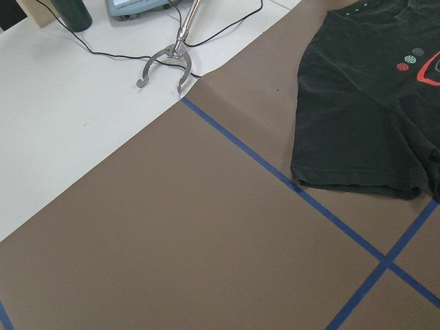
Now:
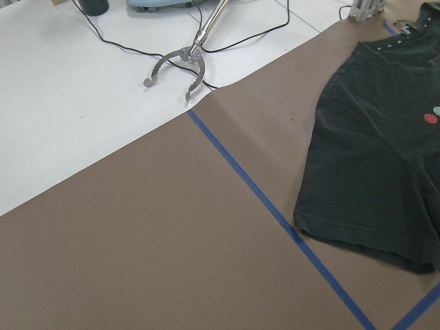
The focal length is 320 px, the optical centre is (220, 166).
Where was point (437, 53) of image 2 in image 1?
[401, 9]
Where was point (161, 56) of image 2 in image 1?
[148, 57]
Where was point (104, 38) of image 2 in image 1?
[93, 50]
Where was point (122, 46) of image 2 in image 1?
[110, 55]
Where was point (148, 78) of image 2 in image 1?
[140, 79]
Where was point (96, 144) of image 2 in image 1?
[103, 145]
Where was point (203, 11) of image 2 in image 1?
[181, 10]
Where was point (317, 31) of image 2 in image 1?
[288, 9]
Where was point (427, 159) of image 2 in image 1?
[404, 102]
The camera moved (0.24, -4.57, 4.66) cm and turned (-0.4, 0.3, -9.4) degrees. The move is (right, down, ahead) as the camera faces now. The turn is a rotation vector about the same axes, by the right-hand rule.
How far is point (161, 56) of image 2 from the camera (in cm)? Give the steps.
Match in image 1: (148, 57)
Lens distortion: small
Corrected for the turn = (148, 57) rotated by (0.4, -0.3, 9.4) degrees = (165, 44)
Shift in y = 44 - 56 = -12 px
Pixels from centre = 44 - 166 = -122 px
Depth = (focal length · move down - pixels from centre · move ahead) / shift = (320 · (-4.57) - (-122) · 4.66) / (-12) = (-1462.4 - (-568.52)) / (-12) = -893.88 / (-12) = 74.5 cm
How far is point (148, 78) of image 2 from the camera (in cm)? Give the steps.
Match in image 1: (140, 79)
Lens distortion: small
Corrected for the turn = (140, 79) rotated by (0.4, -0.3, 9.4) degrees = (154, 64)
Shift in y = 64 - 78 = -14 px
Pixels from centre = 64 - 166 = -102 px
Depth = (focal length · move down - pixels from centre · move ahead) / shift = (320 · (-4.57) - (-102) · 4.66) / (-14) = (-1462.4 - (-475.32)) / (-14) = -987.08 / (-14) = 70.5 cm
